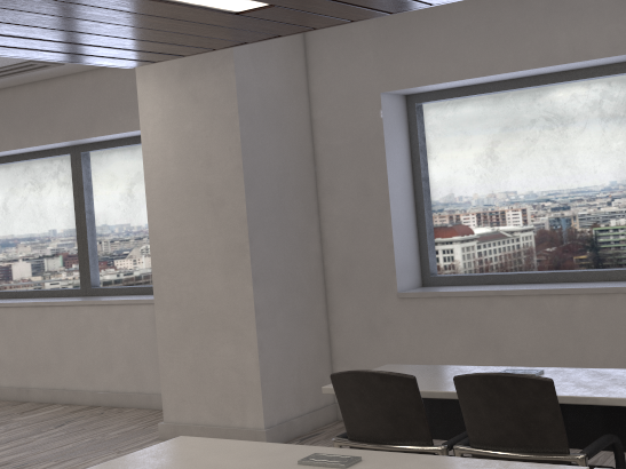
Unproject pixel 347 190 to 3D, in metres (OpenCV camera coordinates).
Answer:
(0.25, -0.32, 7.38)

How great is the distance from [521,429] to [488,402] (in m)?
0.15

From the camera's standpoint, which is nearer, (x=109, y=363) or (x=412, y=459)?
(x=412, y=459)

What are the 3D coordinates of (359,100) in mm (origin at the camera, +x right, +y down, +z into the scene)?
(338, -969, 7272)

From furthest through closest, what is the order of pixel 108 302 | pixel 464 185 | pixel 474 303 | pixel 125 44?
pixel 108 302
pixel 464 185
pixel 474 303
pixel 125 44

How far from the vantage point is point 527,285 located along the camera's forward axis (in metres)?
6.93

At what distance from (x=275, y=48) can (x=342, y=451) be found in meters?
4.41

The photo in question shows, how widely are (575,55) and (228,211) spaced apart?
2.49m

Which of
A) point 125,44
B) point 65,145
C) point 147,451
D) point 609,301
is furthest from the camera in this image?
point 65,145

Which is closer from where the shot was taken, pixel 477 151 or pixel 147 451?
pixel 147 451

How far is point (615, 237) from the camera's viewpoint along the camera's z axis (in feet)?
22.1

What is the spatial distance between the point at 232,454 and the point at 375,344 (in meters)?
4.05

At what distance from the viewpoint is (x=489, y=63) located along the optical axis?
670cm

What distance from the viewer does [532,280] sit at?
704cm

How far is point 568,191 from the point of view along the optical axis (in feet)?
22.6

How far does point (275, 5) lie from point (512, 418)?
6.70ft

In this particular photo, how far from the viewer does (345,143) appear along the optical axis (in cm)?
737

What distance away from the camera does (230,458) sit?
10.9 ft

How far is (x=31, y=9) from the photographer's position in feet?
13.3

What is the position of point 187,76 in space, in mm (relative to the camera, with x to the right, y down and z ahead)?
(-879, -1106, 7023)

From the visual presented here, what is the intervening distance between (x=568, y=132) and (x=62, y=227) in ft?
16.6

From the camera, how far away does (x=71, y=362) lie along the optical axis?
9139mm

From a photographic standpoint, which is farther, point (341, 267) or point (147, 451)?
point (341, 267)
